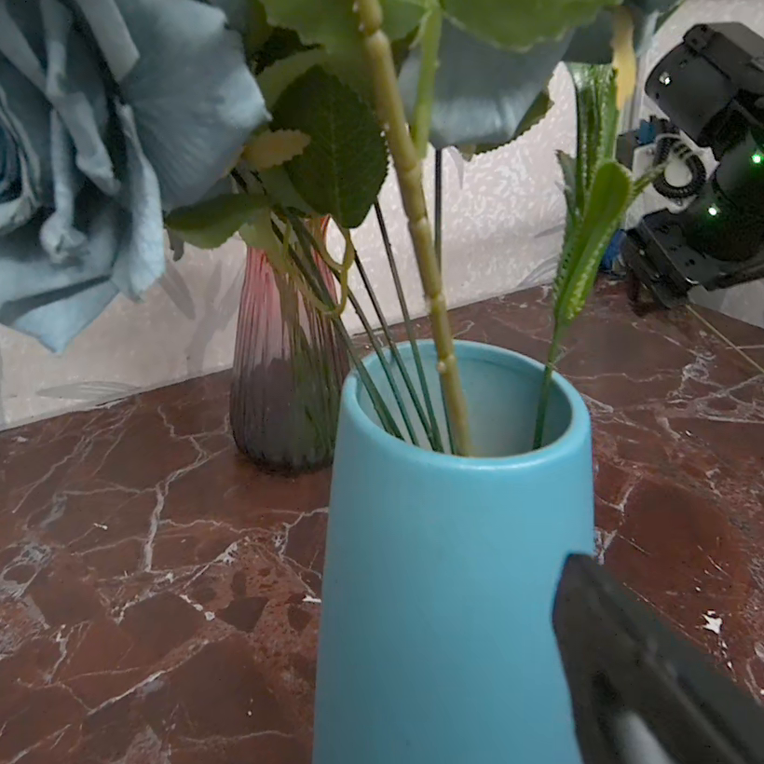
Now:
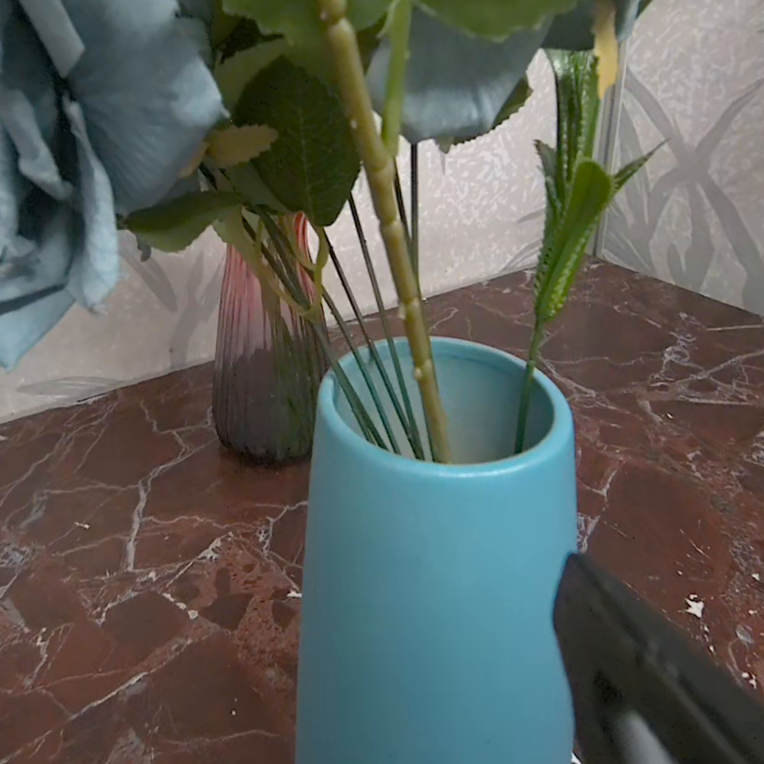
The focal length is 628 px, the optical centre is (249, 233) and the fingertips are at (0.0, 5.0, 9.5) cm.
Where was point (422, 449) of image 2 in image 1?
[441, 444]
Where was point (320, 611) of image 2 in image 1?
[339, 609]
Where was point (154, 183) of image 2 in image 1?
[197, 181]
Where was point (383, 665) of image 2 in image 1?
[403, 653]
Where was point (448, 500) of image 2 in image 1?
[465, 492]
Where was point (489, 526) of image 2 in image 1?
[503, 519]
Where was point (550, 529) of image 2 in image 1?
[563, 531]
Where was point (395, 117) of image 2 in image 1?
[423, 123]
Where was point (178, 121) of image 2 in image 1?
[223, 123]
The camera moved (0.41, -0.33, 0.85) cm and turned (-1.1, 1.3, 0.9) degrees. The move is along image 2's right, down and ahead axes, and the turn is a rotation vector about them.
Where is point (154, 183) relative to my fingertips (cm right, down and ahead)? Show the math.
Match in image 1: (197, 181)
Lens distortion: small
Without the rotation = (197, 181) rotated by (1.1, -1.3, -0.9) degrees = (182, 170)
Disparity in x = 182 − 154 = 28 px
Pixels from centre = 182 − 249 = -67 px
Depth = (focal length × move right − pixels from centre × move ahead) / disparity = (628 × 0.41 − (-67) × 0.85) / 28 = (257.48 − (-56.95)) / 28 = 314.43 / 28 = 11.2 cm
Right of the camera = (x − centre x) × depth / focal length = (154 − 249) × 11.2 / 628 = -1.7 cm
Down from the camera = (y − centre y) × depth / focal length = (183 − 233) × 11.2 / 628 = -0.9 cm
Offset = (right, down, depth) − fingertips = (-1.7, -0.9, 11.2) − (0.0, 5.0, 9.5) = (-1.7, -5.9, 1.7) cm
Would the fingertips close on that exact spot? no
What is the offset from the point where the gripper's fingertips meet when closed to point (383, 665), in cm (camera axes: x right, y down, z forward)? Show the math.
Match in image 1: (403, 653)
Lens distortion: small
Without the rotation = (403, 653) rotated by (1.1, -1.3, -0.9) degrees = (393, 631)
Disparity in y = 631 − 665 = -34 px
Pixels from centre = 631 − 233 = 398 px
Depth = (focal length × move down − pixels from centre × move ahead) / disparity = (628 × (-0.33) − 398 × 0.85) / (-34) = (-207.24 − 338.3) / (-34) = -545.54 / (-34) = 16.0 cm
Right of the camera ≈ 3.4 cm
Down from the camera ≈ 10.3 cm
Offset = (right, down, depth) − fingertips = (3.4, 10.3, 16.0) − (0.0, 5.0, 9.5) = (3.4, 5.3, 6.5) cm
Would the fingertips close on that exact spot? no
